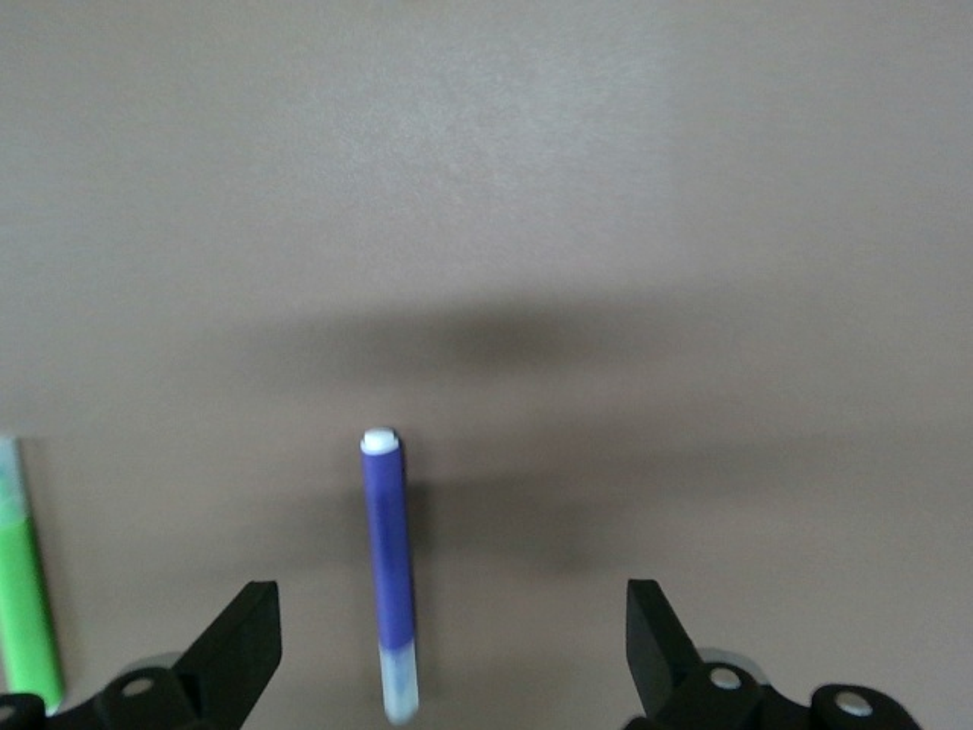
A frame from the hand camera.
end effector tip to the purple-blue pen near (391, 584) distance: 0.091 meters
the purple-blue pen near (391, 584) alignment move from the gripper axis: left by 0.031 meters / down by 0.034 meters
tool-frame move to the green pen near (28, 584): left by 0.187 meters / down by 0.036 meters / forward by 0.082 meters
